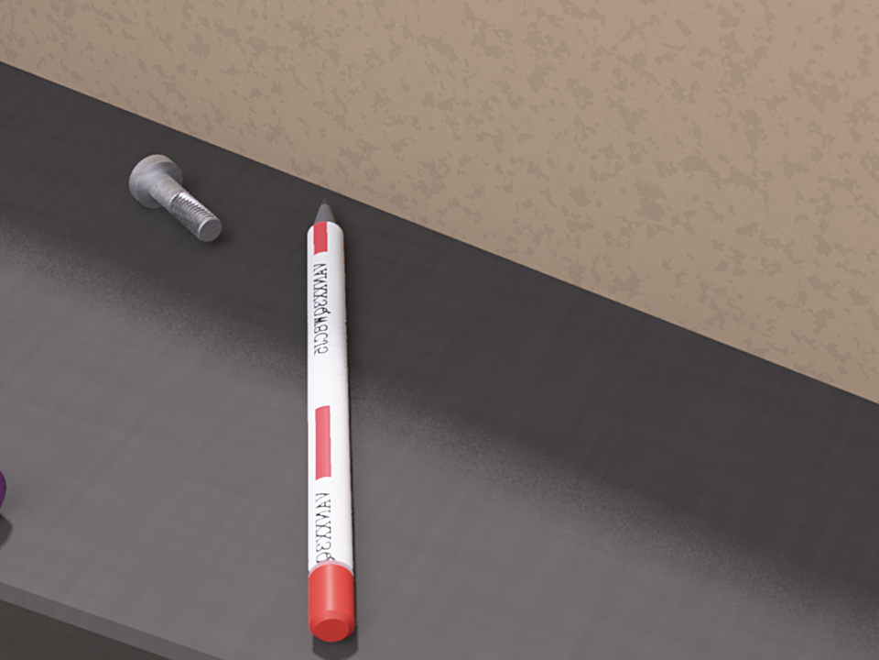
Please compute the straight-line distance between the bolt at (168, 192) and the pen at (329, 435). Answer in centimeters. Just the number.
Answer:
8.6
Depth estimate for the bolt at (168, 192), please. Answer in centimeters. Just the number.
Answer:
39.9
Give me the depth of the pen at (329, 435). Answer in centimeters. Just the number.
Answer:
33.9
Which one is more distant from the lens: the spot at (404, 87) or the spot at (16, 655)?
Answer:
spot at (404, 87)
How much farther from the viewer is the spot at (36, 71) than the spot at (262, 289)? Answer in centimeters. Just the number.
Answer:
6.7
